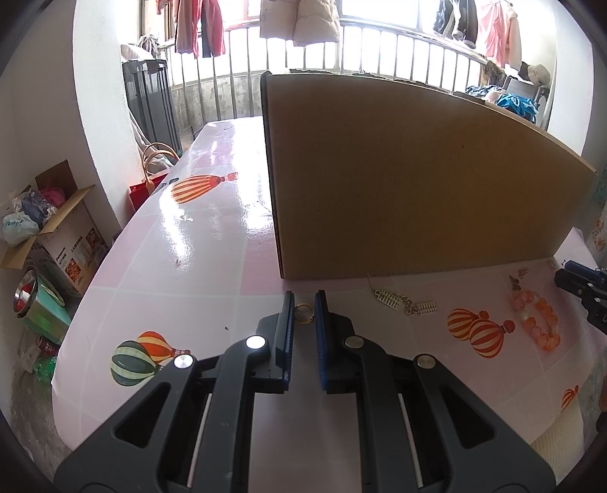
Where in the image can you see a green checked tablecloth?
I can't answer that: there isn't a green checked tablecloth in the photo.
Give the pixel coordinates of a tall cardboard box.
column 398, row 178
